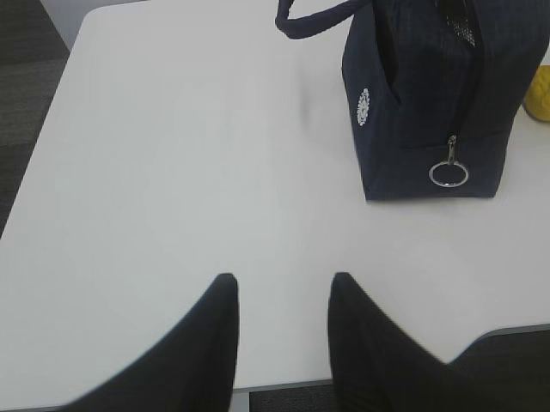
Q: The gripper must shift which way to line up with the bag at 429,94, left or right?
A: Right.
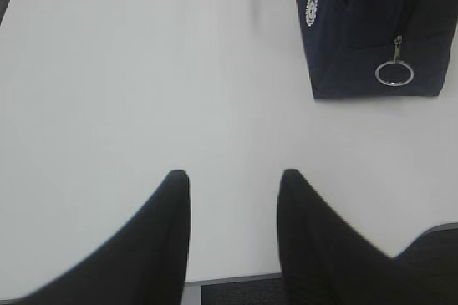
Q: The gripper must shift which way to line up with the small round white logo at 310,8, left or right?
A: Right.
